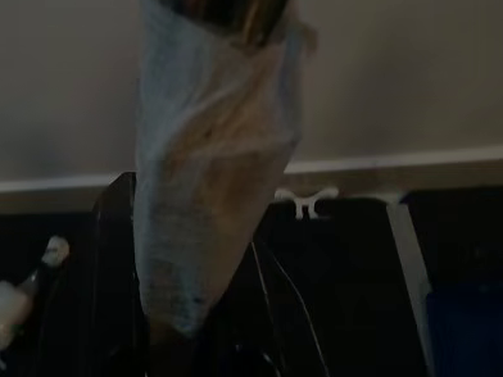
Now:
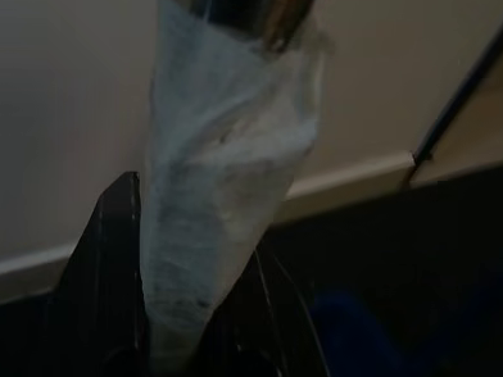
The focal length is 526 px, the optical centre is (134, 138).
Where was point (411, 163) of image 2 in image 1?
out of view
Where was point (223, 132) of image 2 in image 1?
moved
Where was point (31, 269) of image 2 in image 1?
hidden
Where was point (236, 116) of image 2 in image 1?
moved
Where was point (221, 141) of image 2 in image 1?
moved
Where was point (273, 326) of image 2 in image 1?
on the gripper
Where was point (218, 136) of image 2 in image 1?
moved
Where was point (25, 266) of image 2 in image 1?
hidden
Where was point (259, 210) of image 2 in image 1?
on the gripper
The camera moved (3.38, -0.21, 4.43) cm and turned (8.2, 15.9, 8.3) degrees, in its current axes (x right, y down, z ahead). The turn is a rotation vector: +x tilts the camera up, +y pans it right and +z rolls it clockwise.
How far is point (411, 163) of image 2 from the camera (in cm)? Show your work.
Match in image 1: out of view, so can't triangulate
Depth by eye ≈ 85.8 cm
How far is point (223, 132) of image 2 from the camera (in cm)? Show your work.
Match in image 1: it moved, so can't triangulate
Depth by eye ≈ 5.5 cm
